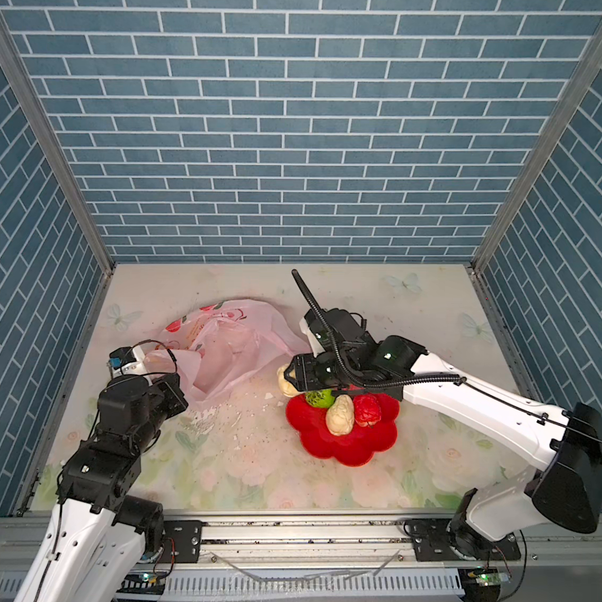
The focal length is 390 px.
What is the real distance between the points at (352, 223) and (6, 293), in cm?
88.1
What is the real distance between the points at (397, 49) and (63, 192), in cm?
87.6
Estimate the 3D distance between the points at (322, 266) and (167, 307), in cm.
48.9
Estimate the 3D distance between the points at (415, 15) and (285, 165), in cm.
40.6
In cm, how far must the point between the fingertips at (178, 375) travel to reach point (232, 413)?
22.0
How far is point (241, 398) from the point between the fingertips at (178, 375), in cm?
23.3
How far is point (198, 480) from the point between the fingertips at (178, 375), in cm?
24.6
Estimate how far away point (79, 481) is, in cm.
50.3
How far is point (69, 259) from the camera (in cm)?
106.1
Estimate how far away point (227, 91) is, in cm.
86.7
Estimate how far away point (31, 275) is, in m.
0.89
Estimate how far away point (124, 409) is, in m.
0.53
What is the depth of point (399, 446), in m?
0.87
